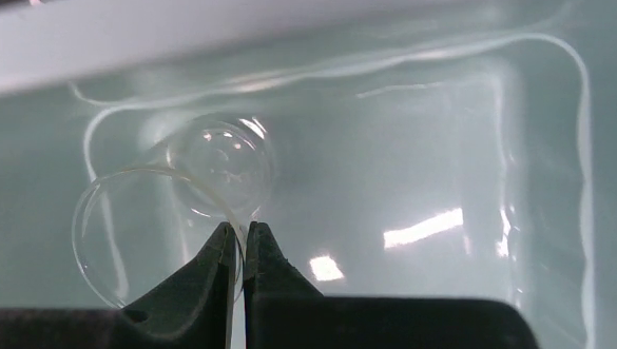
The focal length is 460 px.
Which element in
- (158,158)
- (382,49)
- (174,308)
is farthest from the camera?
(158,158)

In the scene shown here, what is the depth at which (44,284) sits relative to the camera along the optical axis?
23.3 centimetres

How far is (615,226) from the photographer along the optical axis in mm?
209

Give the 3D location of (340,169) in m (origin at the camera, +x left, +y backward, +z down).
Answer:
(-0.014, -0.207, -0.002)

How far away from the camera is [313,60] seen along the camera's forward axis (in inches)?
7.52

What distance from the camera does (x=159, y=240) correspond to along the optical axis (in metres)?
0.222

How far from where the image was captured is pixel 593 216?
209 mm

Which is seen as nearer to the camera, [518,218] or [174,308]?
[174,308]

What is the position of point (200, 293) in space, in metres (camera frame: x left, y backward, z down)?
(0.020, -0.083, 0.022)

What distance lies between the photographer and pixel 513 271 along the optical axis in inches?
8.40

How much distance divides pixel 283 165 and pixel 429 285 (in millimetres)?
89

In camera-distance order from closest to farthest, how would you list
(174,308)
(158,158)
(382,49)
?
(174,308), (382,49), (158,158)

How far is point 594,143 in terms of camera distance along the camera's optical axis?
20.2 centimetres

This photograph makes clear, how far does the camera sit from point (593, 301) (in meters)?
0.219

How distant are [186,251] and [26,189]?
0.289 ft

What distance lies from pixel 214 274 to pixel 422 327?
0.221 ft

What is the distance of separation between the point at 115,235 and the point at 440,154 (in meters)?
0.160

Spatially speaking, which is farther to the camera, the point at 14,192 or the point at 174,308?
the point at 14,192

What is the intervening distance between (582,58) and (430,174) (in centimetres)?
7.4

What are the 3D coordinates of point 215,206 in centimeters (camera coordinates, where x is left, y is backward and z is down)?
(4.4, -21.3, 1.5)

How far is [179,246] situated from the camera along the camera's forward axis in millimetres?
222

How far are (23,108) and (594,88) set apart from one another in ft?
0.824
